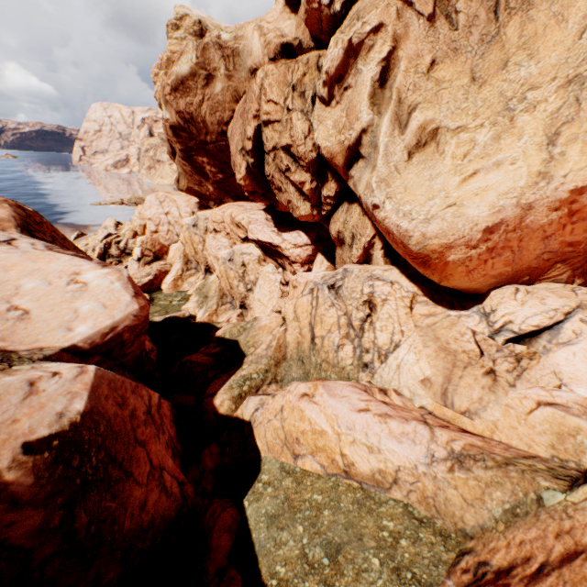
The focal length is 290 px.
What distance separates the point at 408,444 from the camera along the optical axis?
959cm

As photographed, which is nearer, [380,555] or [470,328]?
[380,555]

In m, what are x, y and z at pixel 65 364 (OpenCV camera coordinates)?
(-6.38, 1.99, 8.22)

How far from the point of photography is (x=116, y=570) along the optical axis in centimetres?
700

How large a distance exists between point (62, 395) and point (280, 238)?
1744 cm

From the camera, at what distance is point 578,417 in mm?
9125

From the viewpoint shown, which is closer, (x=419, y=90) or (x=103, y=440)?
(x=103, y=440)

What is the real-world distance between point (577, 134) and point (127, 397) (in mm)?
17784

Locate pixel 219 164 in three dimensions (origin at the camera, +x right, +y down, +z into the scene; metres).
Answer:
(-7.61, -13.28, 30.25)

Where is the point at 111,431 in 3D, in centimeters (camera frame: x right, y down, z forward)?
(-482, 365, 777)

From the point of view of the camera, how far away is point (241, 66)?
77.0 ft

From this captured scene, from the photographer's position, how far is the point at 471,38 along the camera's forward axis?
1305 centimetres

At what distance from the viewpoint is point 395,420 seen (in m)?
10.6

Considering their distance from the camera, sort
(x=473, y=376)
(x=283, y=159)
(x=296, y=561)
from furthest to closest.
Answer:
(x=283, y=159), (x=473, y=376), (x=296, y=561)

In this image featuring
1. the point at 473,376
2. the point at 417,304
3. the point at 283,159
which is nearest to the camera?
the point at 473,376

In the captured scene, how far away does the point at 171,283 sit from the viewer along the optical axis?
3678cm

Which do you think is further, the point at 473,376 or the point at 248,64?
the point at 248,64

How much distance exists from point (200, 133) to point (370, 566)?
1237 inches

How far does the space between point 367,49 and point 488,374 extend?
14.2m

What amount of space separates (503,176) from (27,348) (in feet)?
56.6

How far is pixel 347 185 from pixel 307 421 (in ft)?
41.1

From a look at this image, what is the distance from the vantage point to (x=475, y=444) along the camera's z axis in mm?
8609

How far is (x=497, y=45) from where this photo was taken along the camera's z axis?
511 inches
